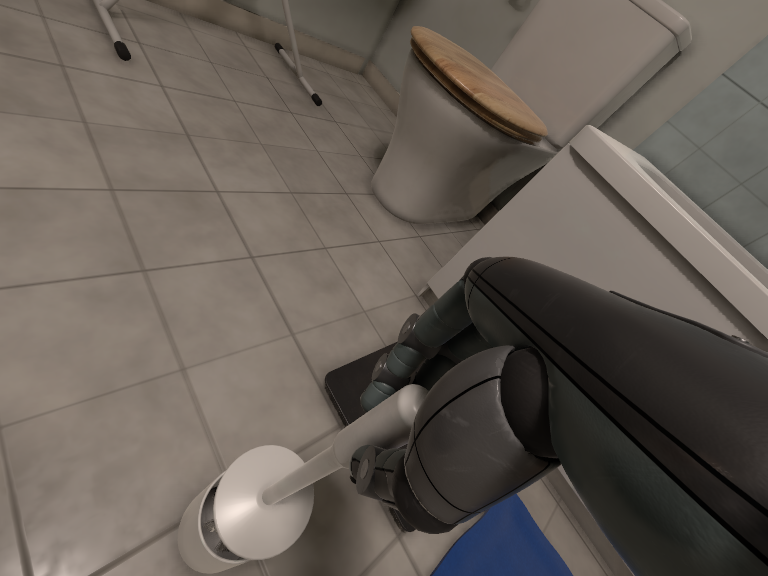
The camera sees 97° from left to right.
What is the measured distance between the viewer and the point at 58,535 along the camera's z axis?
0.382m

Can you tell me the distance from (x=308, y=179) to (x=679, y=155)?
1.139m

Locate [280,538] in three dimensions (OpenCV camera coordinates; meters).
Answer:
(-0.093, 0.225, 0.308)

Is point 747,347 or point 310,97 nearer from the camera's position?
point 747,347

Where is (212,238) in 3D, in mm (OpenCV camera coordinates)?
(-362, -104, 722)

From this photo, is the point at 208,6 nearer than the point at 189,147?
No

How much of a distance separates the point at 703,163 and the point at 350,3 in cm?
149.5

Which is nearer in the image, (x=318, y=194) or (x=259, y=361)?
(x=259, y=361)

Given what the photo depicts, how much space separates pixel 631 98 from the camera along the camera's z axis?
1109 millimetres

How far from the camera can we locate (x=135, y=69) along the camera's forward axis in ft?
2.989

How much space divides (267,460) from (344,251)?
0.641m

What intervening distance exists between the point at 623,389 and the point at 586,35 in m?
1.345

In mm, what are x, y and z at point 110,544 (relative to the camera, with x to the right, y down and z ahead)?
(-318, 298, 398)

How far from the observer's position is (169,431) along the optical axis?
48.9 centimetres

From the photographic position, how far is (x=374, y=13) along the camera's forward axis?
1.607 metres

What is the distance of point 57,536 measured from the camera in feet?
1.249

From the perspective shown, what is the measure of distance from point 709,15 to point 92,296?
163.4 cm

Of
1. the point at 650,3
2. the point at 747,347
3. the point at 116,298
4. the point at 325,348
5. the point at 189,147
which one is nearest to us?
the point at 747,347

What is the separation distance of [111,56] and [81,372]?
0.880m

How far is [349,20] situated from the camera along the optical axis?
1571 mm

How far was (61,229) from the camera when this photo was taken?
1.884 ft

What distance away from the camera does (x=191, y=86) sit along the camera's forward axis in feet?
3.267

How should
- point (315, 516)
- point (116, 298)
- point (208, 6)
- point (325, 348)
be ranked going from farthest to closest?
1. point (208, 6)
2. point (325, 348)
3. point (116, 298)
4. point (315, 516)
